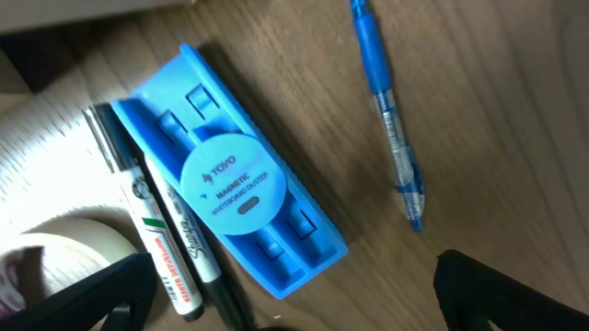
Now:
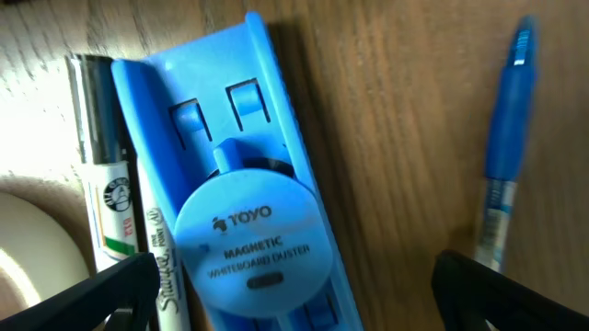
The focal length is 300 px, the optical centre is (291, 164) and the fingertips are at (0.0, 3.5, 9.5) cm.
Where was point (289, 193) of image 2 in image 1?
[242, 143]
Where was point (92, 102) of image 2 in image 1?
[106, 133]
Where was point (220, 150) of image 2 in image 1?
[192, 132]
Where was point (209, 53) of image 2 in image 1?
[166, 78]
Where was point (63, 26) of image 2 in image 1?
[72, 95]
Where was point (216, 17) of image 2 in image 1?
[164, 55]
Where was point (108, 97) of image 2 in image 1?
[114, 127]
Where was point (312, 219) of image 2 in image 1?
[261, 154]
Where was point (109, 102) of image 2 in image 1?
[116, 129]
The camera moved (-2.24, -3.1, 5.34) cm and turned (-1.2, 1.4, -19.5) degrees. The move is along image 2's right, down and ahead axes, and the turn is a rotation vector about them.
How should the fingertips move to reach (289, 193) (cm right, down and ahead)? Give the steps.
In image 1: (242, 143)
Lens distortion: small
Corrected for the turn = (242, 143) rotated by (1.2, -1.4, 19.5) degrees = (245, 120)
Parallax in y = 120 - 193 = -73 px
Pixels from centre = 120 - 164 = -44 px
Depth = (focal length × move down - pixels from centre × move ahead) / parallax = (300 × (-3.1) - (-44) × 5.34) / (-73) = (-930 - (-234.96)) / (-73) = -695.04 / (-73) = 9.5 cm
Right of the camera = (x - centre x) × depth / focal length = (289 - 291) × 9.5 / 300 = -0.1 cm
Down from the camera = (y - centre y) × depth / focal length = (193 - 164) × 9.5 / 300 = 0.9 cm
From the fingertips = (right, down, depth) - fingertips = (-0.1, 0.9, 9.5) - (0.0, 3.5, 9.5) = (-0.1, -2.6, 0.0) cm
Between the fingers? no
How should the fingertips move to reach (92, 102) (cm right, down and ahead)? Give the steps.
In image 1: (106, 133)
Lens distortion: small
Corrected for the turn = (106, 133) rotated by (1.2, -1.4, 19.5) degrees = (118, 64)
Parallax in y = 64 - 102 = -38 px
Pixels from centre = 64 - 164 = -100 px
Depth = (focal length × move down - pixels from centre × move ahead) / parallax = (300 × (-3.1) - (-100) × 5.34) / (-38) = (-930 - (-534)) / (-38) = -396 / (-38) = 10.4 cm
Right of the camera = (x - centre x) × depth / focal length = (92 - 291) × 10.4 / 300 = -6.9 cm
Down from the camera = (y - centre y) × depth / focal length = (102 - 164) × 10.4 / 300 = -2.1 cm
From the fingertips = (right, down, depth) - fingertips = (-6.9, -2.1, 10.4) - (0.0, 3.5, 9.5) = (-6.9, -5.6, 0.9) cm
Between the fingers? no
